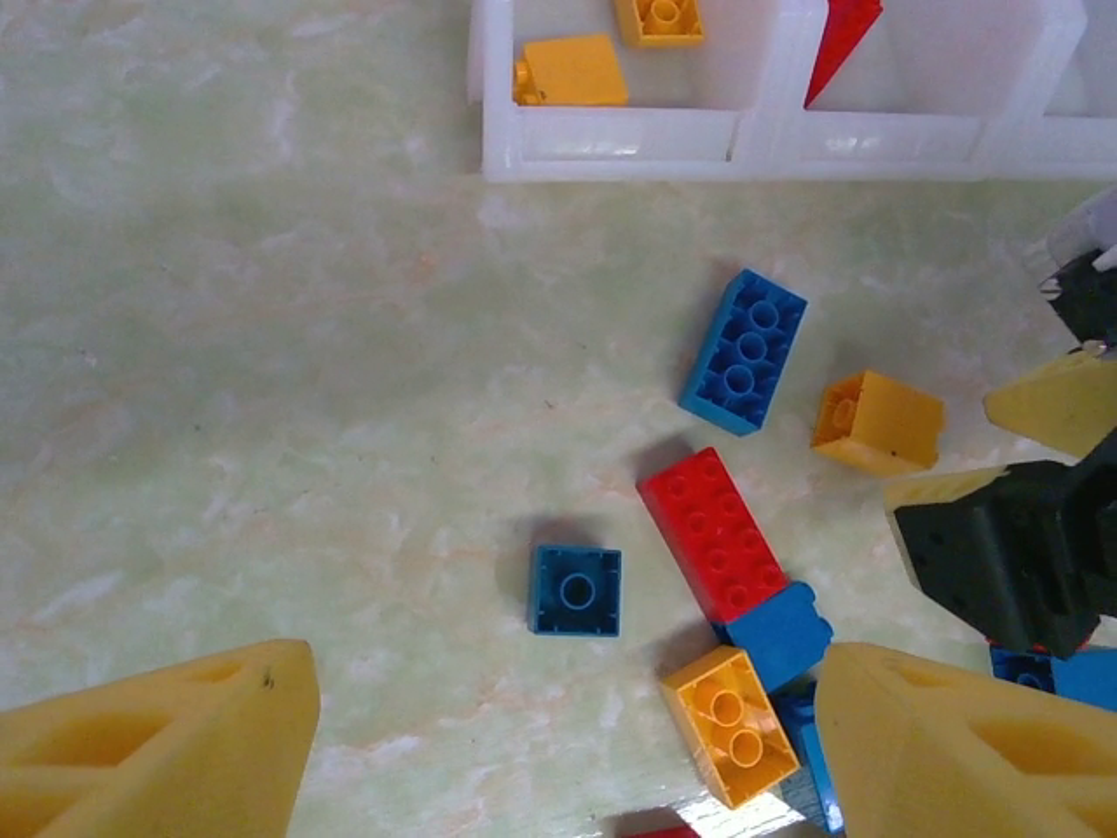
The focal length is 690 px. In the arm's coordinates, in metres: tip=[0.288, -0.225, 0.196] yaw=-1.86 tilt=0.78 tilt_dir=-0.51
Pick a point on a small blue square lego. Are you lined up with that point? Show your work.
Small blue square lego: at (576, 580)
Going straight down, the gripper lands at: (468, 605)
Gap right in the image ≈ 0.040 m
Gap up in the image ≈ 0.010 m
Image right, in the arm's axes = (cos(yaw), sin(yaw)) = (cos(-1.86), sin(-1.86)) = (-0.285, -0.958)
Image up, in the arm's axes = (-sin(yaw), cos(yaw)) = (0.958, -0.285)
Move = gap right × image right + gap up × image up = 0.040 × (-0.285, -0.958) + 0.010 × (0.958, -0.285) = (-0.002, -0.041) m
Goal = tip + move = (0.288, -0.225) + (-0.002, -0.041) = (0.286, -0.266) m
Distance to move = √((-0.002)² + (-0.041)²) = 0.041 m
Lined up (within 0.02 m)? 0.041 ≥ 0.02, so no
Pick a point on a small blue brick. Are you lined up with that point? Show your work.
Small blue brick: at (796, 702)
Going straight down, the gripper lands at: (468, 605)
Gap right in the image ≈ 0.127 m
Gap up in the image ≈ -0.035 m
Image right, in the arm's axes = (cos(yaw), sin(yaw)) = (cos(-1.86), sin(-1.86)) = (-0.285, -0.958)
Image up, in the arm's axes = (-sin(yaw), cos(yaw)) = (0.958, -0.285)
Move = gap right × image right + gap up × image up = 0.127 × (-0.285, -0.958) + (-0.035) × (0.958, -0.285) = (-0.070, -0.112) m
Goal = tip + move = (0.288, -0.225) + (-0.070, -0.112) = (0.218, -0.337) m
Distance to move = √((-0.070)² + (-0.112)²) = 0.132 m
Lined up (within 0.02 m)? 0.132 ≥ 0.02, so no
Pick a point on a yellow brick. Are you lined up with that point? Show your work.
Yellow brick: at (716, 697)
Going straight down, the gripper lands at: (468, 605)
Gap right in the image ≈ 0.093 m
Gap up in the image ≈ -0.032 m
Image right, in the arm's axes = (cos(yaw), sin(yaw)) = (cos(-1.86), sin(-1.86)) = (-0.285, -0.958)
Image up, in the arm's axes = (-sin(yaw), cos(yaw)) = (0.958, -0.285)
Move = gap right × image right + gap up × image up = 0.093 × (-0.285, -0.958) + (-0.032) × (0.958, -0.285) = (-0.057, -0.080) m
Goal = tip + move = (0.288, -0.225) + (-0.057, -0.080) = (0.231, -0.305) m
Distance to move = √((-0.057)² + (-0.080)²) = 0.098 m
Lined up (within 0.02 m)? 0.098 ≥ 0.02, so no
